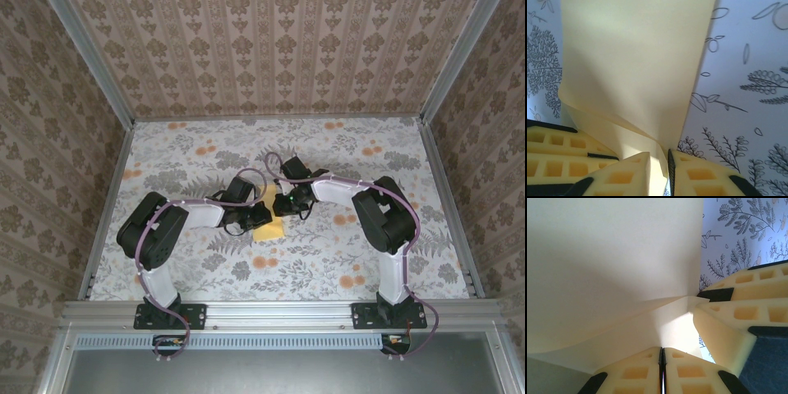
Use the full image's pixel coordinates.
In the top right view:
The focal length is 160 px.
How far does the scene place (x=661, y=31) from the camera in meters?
0.08

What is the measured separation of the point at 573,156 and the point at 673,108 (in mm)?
64

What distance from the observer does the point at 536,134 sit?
9.4cm

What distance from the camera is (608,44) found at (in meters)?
0.10

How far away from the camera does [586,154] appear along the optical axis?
0.324 ft

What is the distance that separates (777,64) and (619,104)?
85mm

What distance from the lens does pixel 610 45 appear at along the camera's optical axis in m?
0.10

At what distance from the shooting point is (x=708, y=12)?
0.237ft

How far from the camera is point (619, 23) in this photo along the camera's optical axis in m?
0.09

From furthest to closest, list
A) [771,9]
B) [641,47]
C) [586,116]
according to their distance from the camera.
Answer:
[586,116] > [641,47] > [771,9]

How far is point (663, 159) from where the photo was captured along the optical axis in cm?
9.7

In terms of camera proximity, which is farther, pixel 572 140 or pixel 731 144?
pixel 572 140

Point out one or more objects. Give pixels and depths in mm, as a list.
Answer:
- paper (633, 61): 93 mm

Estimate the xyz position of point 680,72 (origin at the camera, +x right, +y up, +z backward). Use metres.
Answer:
(0.011, 0.013, -0.083)

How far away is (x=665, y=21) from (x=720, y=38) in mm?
29

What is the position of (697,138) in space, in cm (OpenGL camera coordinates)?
(2.1, -2.2, -8.6)

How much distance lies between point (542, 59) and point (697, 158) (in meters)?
0.14

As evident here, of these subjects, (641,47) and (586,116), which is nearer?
(641,47)
